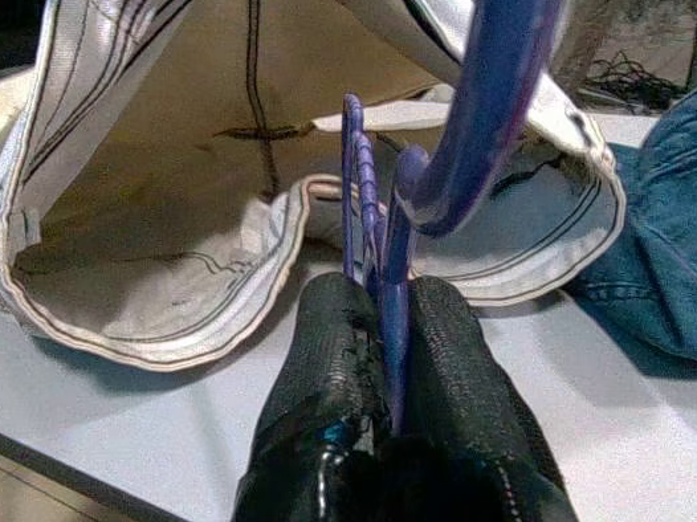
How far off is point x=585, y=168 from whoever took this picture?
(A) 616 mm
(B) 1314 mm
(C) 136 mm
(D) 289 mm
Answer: (D)
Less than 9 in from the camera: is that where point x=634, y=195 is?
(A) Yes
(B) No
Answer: (B)
